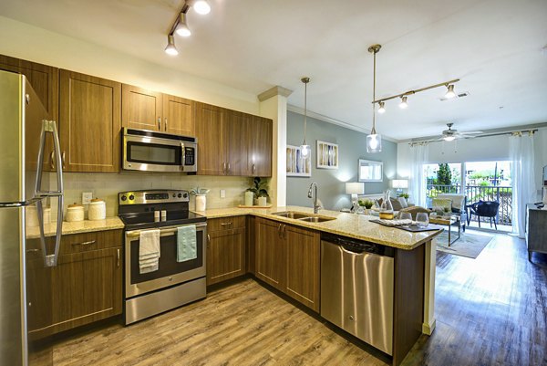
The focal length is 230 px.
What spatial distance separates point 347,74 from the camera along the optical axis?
119 inches

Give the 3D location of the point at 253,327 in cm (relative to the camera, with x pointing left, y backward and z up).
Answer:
(18, -205, -129)

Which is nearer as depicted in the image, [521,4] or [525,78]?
[521,4]

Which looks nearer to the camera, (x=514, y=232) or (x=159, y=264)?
(x=159, y=264)

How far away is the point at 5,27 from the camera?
2.03 m

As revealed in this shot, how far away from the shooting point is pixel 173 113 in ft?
8.76

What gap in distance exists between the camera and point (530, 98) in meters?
3.77

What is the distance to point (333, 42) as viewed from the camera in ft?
7.60

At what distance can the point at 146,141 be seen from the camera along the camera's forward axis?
2.40m

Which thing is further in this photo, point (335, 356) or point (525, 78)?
point (525, 78)

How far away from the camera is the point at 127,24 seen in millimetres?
2096

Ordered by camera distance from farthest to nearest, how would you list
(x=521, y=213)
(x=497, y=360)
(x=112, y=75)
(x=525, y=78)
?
(x=521, y=213)
(x=525, y=78)
(x=112, y=75)
(x=497, y=360)

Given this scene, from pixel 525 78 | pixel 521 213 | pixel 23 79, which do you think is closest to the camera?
pixel 23 79

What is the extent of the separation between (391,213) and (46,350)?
276cm

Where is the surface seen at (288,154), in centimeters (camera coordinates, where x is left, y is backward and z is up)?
(-28, -425, 53)

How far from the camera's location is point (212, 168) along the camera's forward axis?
2.97m

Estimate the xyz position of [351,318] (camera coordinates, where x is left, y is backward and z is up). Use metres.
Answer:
(-0.62, -1.81, -1.07)

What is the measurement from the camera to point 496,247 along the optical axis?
4473 mm

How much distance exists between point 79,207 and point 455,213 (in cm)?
745

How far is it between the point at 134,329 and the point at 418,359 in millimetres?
2332

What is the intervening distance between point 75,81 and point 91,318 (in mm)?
2087

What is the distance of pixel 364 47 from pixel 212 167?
86.5 inches

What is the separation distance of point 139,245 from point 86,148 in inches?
41.5
